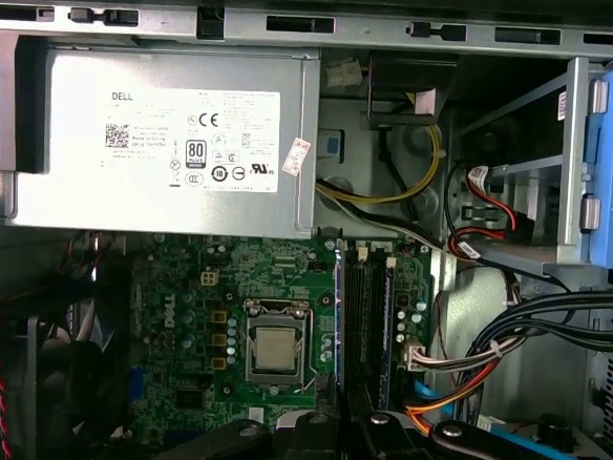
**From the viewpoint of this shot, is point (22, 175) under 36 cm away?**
yep

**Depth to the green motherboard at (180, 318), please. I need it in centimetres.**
32.6 cm

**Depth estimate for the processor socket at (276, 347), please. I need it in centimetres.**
32.1 cm

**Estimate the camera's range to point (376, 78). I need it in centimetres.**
17.6 cm

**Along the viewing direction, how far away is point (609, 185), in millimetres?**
165 mm

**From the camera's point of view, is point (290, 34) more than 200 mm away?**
nope

